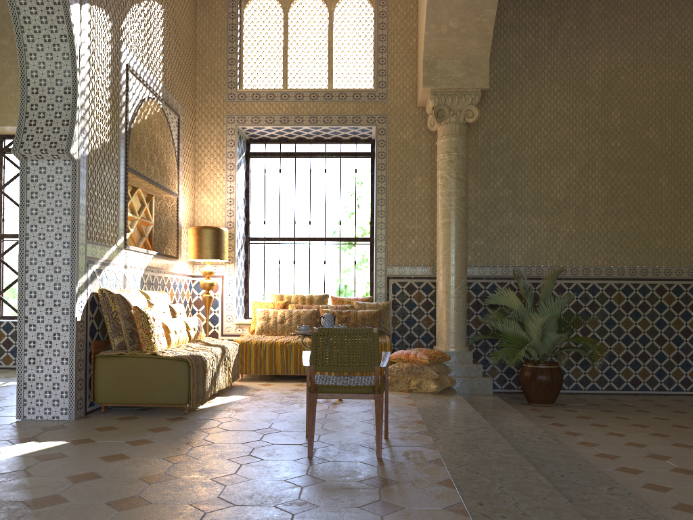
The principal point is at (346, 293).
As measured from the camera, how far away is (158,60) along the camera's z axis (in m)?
9.97

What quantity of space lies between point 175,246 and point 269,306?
2.07 m

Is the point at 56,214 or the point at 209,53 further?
the point at 209,53

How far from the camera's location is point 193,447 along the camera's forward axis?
233 inches

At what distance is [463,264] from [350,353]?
6.04 meters

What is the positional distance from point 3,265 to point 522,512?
12488mm

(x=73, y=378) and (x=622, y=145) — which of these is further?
(x=622, y=145)

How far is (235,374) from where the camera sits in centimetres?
992

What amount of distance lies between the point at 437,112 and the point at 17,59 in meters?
8.66

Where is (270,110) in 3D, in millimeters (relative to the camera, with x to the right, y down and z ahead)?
(-1542, -3715, 12140)

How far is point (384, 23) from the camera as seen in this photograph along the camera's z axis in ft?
39.6

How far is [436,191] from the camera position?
1202 cm

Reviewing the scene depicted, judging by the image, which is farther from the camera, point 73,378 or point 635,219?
point 635,219

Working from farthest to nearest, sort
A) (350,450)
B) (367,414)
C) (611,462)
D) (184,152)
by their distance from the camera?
1. (184,152)
2. (367,414)
3. (611,462)
4. (350,450)

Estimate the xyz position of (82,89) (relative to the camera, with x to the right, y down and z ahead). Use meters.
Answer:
(-3.22, -2.50, 7.32)

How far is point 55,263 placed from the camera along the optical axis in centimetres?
715

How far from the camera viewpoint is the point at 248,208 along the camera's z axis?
515 inches

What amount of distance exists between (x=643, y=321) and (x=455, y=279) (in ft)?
13.3

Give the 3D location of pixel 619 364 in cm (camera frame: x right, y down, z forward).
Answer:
(541, 141, 1187)

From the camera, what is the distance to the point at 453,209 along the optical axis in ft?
36.3

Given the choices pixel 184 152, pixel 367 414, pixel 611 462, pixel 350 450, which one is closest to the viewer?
pixel 350 450

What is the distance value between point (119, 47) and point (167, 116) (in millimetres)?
2090

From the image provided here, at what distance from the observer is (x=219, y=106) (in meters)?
12.2
